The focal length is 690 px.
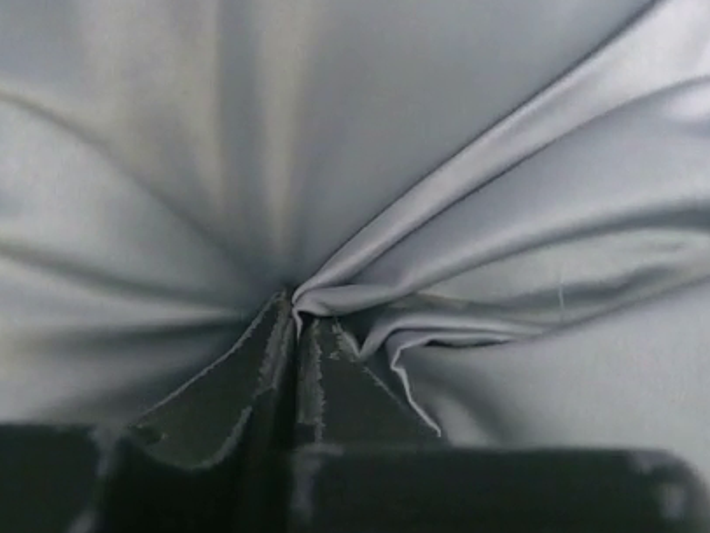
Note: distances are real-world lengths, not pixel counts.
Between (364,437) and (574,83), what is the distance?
0.323 feet

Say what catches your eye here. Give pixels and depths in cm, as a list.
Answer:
- pillowcase [298,306]: 13.3 cm

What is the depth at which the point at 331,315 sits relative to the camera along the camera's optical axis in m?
0.13

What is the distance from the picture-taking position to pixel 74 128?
0.404ft

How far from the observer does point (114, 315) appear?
4.96 inches

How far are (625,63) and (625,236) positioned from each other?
0.04 metres

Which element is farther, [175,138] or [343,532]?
[175,138]

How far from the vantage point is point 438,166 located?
0.14m

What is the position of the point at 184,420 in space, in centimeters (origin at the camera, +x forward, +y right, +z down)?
(8.2, -2.0, 1.8)

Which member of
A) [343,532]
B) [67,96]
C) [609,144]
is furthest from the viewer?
[609,144]

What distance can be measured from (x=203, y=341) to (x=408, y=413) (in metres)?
0.06

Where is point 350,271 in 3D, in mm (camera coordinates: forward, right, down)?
(134, -1, 1)

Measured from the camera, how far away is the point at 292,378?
104 mm

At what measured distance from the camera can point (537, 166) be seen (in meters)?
0.14

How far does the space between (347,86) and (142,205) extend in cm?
4.6

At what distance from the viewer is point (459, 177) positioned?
0.14 m

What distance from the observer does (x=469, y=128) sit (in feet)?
0.47

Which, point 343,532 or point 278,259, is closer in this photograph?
point 343,532
